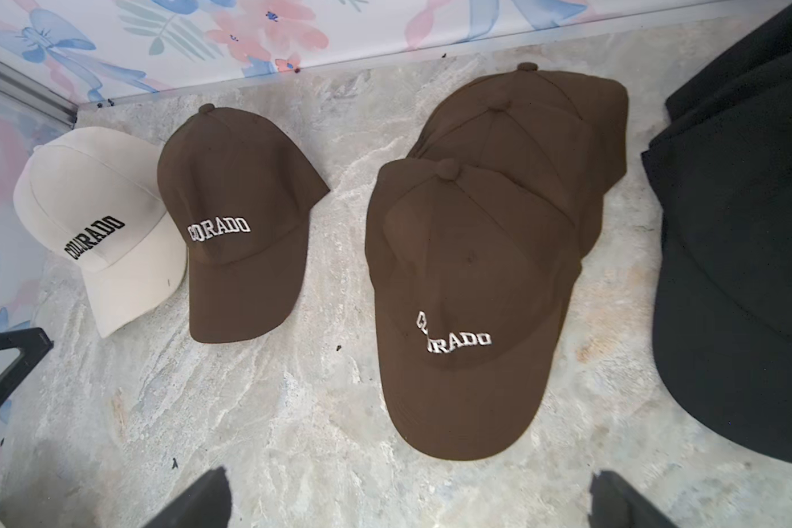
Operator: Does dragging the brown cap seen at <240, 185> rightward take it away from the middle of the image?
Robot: No.
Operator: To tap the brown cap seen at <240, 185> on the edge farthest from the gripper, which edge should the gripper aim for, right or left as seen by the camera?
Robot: Left.
